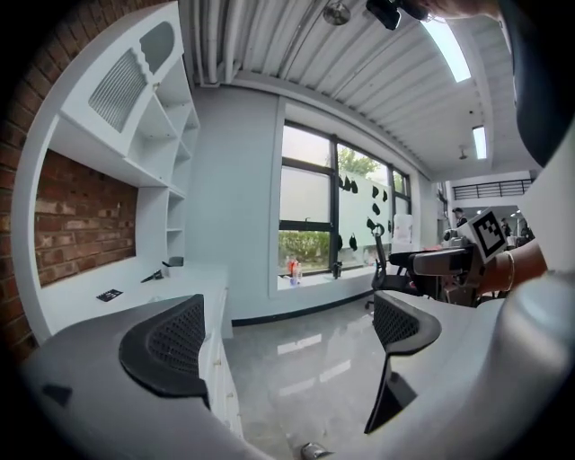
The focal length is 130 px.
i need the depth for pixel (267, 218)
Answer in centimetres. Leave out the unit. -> 131.6
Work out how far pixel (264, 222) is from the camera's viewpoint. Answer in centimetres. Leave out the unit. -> 130.7
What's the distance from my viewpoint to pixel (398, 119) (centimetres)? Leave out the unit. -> 158.4
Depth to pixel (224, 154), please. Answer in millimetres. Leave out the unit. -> 1120
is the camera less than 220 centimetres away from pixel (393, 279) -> yes
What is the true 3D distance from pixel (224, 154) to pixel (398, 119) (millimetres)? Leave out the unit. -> 2768
